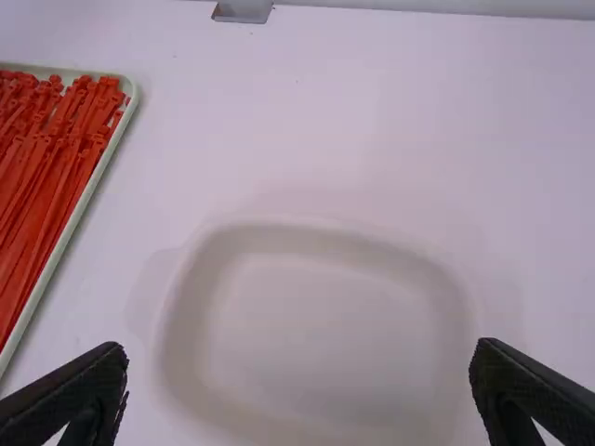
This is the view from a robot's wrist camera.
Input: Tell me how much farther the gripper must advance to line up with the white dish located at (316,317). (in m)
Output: 0.130
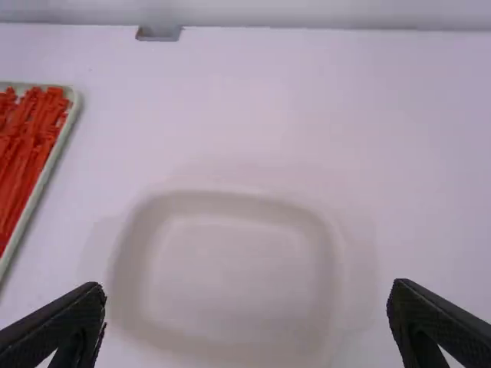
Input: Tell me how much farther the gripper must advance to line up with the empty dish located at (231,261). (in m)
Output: 0.148
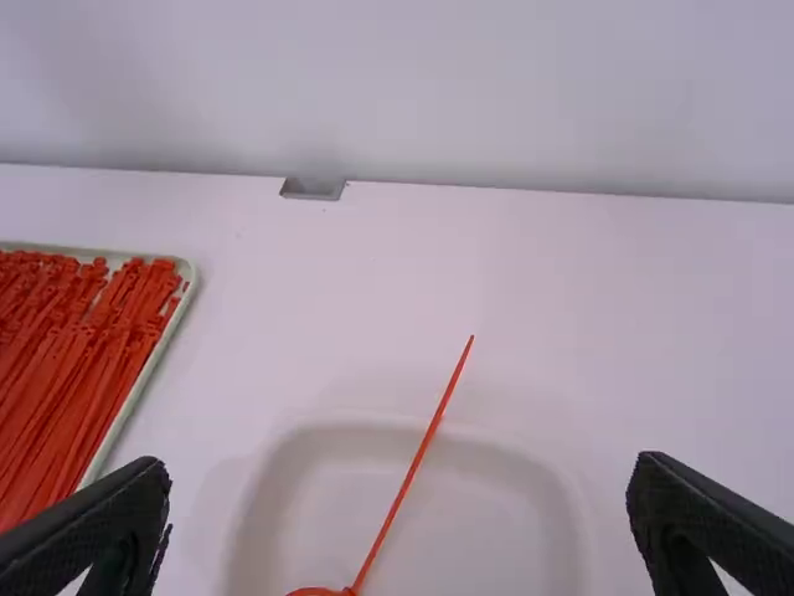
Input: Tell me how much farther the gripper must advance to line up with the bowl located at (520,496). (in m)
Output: 0.139
